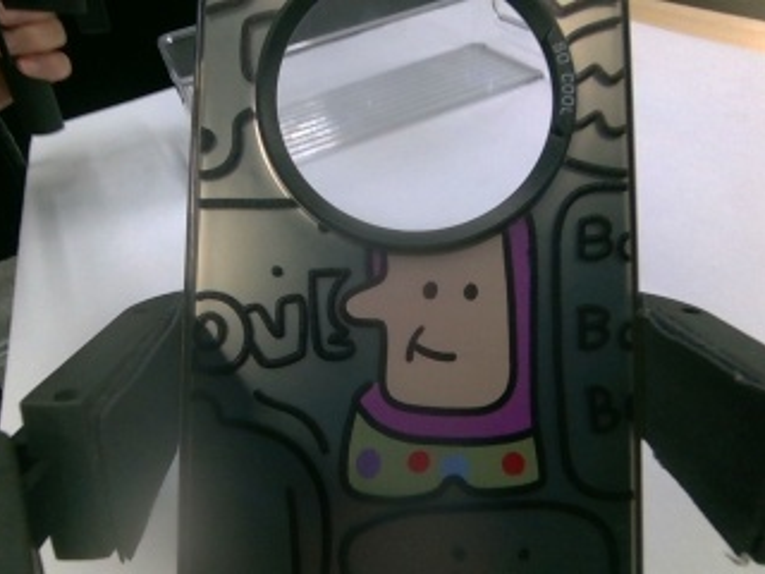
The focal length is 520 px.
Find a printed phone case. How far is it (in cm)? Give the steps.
Location: (409, 436)
Edges: (187, 287), (632, 287)
Apparent size = 632 - 187 = 445 px
Physical size ≈ 6.6 cm
Distance = focal length × physical size / apparent size = 520 × 6.6 / 445 = 7.7 cm
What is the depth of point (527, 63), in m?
0.397
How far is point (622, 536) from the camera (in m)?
0.074
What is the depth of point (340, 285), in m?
0.076
